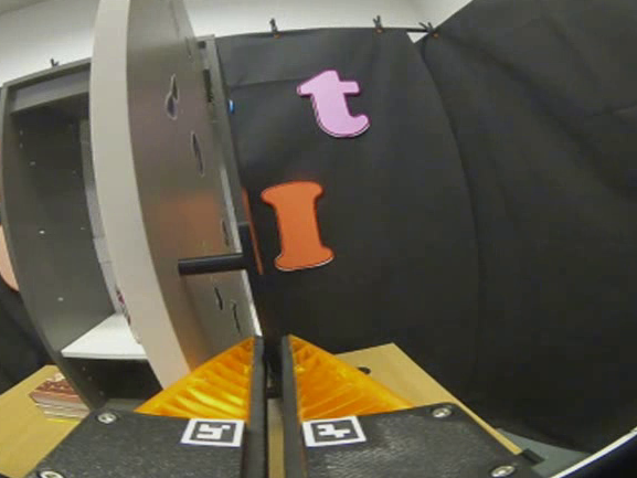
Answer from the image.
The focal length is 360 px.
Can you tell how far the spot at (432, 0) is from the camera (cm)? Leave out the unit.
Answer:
155.7
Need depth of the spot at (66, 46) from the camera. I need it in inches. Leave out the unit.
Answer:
50.8
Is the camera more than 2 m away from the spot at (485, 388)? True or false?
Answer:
false
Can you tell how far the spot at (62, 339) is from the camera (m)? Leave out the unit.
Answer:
0.552
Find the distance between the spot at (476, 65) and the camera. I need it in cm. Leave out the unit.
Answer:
99.7
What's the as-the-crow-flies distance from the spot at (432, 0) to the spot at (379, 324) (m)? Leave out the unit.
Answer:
2.007
